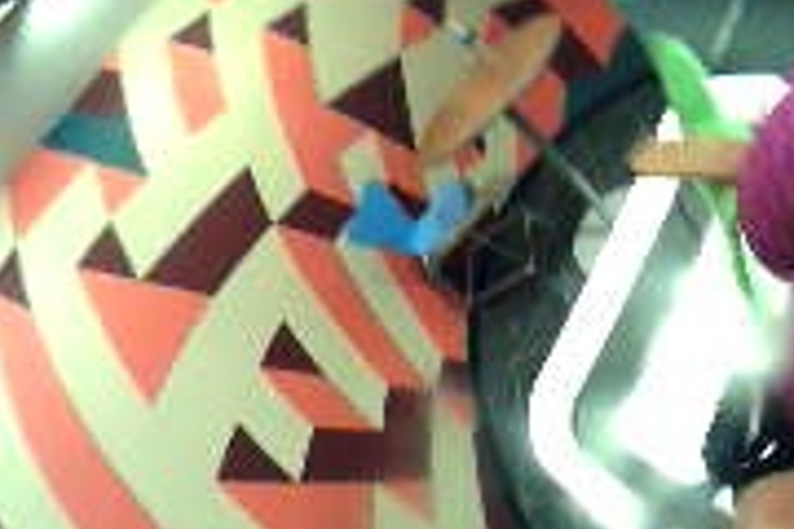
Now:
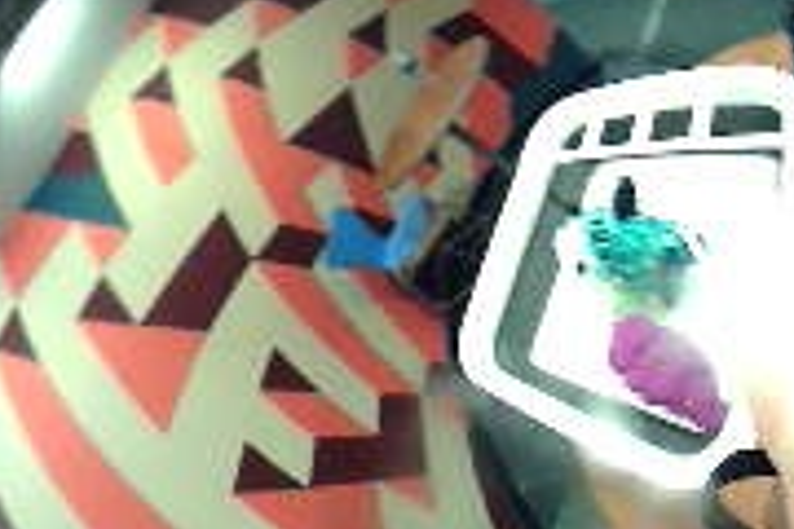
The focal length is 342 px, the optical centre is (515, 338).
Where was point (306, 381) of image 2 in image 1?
[311, 363]
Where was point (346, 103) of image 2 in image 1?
[393, 72]
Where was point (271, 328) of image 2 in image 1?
[282, 301]
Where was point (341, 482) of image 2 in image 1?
[335, 480]
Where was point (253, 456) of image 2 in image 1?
[244, 440]
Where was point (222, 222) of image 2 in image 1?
[245, 181]
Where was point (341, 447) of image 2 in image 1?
[340, 440]
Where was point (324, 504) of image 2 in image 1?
[313, 503]
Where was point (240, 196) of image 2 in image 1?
[268, 155]
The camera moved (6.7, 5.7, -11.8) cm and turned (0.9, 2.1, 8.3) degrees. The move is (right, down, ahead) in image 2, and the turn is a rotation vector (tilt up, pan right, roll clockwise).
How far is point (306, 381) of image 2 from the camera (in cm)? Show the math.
Same point in image 1: (311, 363)
Lens distortion: too large to triangulate
Estimated depth ≈ 136.4 cm
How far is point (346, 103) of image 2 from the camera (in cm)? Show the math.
Same point in image 1: (393, 72)
Lens distortion: too large to triangulate
Estimated depth ≈ 168.4 cm
